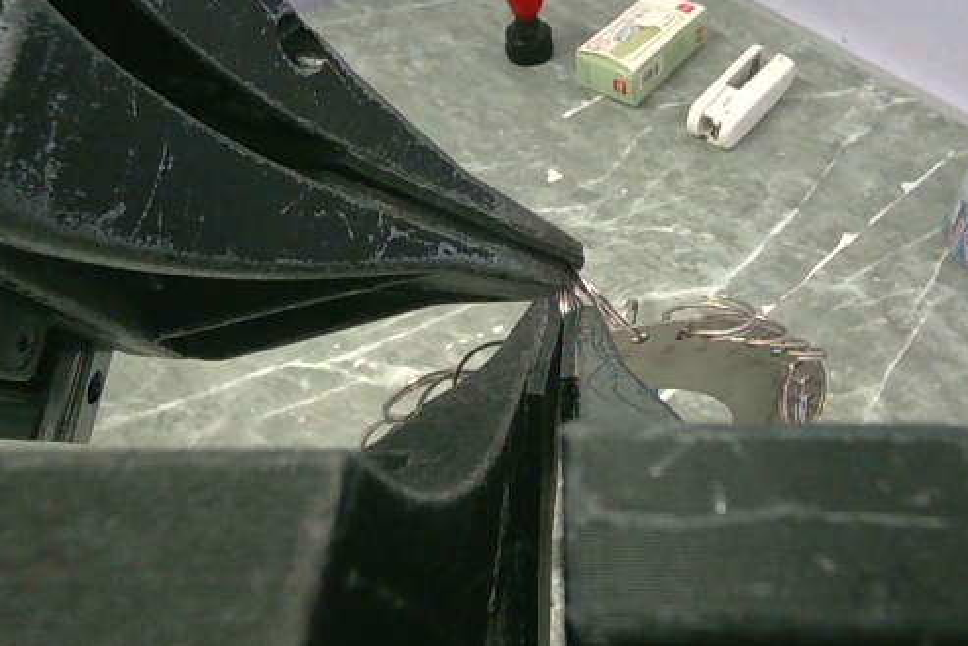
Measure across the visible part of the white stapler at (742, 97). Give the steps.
Physical size ≈ 4.4 cm
Opposite edges: (721, 76), (761, 116)
Size in the image = √((761 − 721)² + (116 − 76)²) = 57 px
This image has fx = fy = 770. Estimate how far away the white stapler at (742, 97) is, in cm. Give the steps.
Depth = focal length × physical size ÷ size in the image = 770 × 4.4 ÷ 57 = 59.4 cm
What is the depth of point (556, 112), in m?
0.604
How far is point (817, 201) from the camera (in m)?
0.536
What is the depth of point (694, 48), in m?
0.648
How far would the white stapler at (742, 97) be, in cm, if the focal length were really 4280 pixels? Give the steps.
Depth = focal length × physical size ÷ size in the image = 4280 × 4.4 ÷ 57 = 330.4 cm
